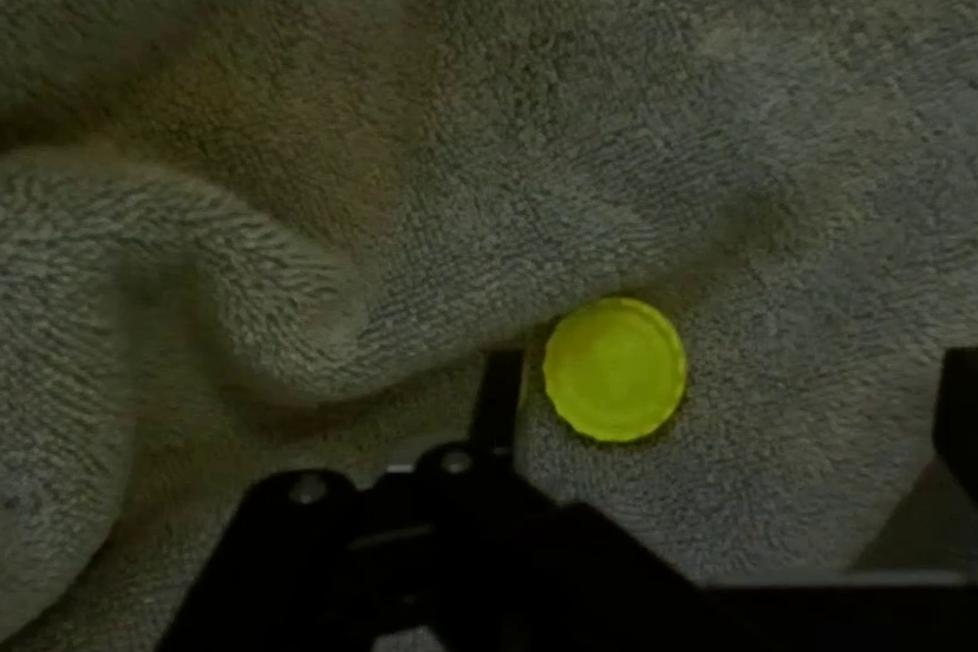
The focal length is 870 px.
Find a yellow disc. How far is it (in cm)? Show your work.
Position in the image: (614, 370)
Edges: (614, 297), (614, 443)
Size in the image = 443 - 297 = 146 px
Actual size: about 3.1 cm
Distance = focal length * actual size / size in the image = 870 * 3.1 / 146 = 18.5 cm
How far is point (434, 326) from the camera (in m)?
0.173
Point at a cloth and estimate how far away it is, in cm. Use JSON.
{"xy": [644, 145], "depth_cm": 17.7}
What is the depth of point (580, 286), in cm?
17.9
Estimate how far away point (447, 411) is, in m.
0.184
